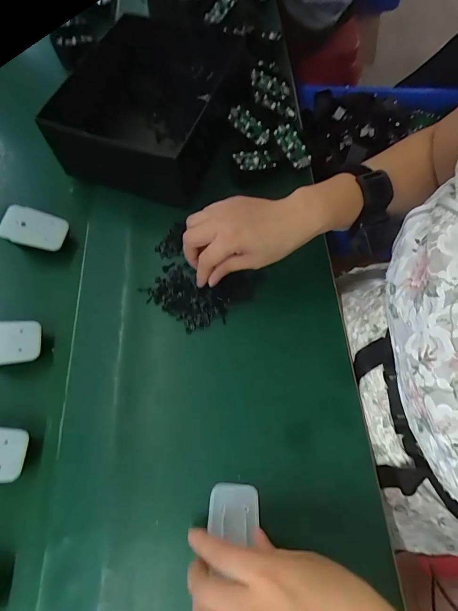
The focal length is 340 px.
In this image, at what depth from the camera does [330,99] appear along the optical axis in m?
0.73

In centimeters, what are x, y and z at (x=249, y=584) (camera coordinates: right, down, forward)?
(1.3, 18.7, 22.5)

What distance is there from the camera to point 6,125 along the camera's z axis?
1.00 metres

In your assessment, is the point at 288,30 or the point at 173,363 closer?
the point at 173,363

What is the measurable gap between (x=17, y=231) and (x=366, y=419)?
0.43 metres

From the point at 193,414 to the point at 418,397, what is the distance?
218 millimetres

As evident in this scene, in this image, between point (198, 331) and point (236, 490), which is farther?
point (198, 331)

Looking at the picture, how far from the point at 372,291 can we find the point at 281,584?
28.2 cm

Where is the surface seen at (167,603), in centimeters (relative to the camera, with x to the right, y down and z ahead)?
(-5.0, 24.4, 27.5)

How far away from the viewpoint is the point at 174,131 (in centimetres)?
47.7

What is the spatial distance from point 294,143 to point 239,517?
1.418 ft

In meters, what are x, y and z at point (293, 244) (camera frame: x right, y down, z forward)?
(0.063, -0.059, 0.330)

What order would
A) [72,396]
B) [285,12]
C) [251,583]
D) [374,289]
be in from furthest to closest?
[285,12]
[72,396]
[374,289]
[251,583]

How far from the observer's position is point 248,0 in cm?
52.3

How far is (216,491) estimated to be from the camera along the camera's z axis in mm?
303

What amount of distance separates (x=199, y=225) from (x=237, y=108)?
0.22 m

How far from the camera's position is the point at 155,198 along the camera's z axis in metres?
0.43

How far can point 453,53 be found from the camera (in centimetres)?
74.3

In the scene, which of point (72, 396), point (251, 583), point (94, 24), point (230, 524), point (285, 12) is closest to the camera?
point (251, 583)

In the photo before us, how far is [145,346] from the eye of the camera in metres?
0.37

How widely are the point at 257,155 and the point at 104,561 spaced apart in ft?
1.51

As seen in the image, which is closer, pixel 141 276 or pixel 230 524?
pixel 230 524

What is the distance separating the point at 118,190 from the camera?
1.426 feet
